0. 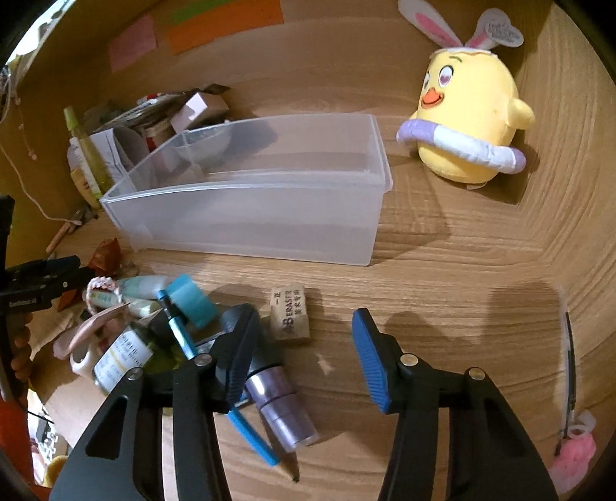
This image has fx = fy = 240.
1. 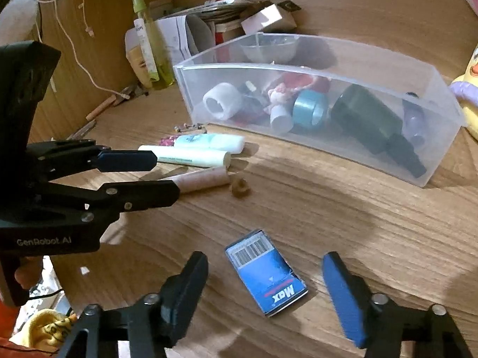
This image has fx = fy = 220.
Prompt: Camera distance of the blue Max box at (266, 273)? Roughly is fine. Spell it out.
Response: Twelve centimetres

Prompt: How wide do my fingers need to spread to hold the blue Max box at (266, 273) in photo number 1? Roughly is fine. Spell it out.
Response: Three centimetres

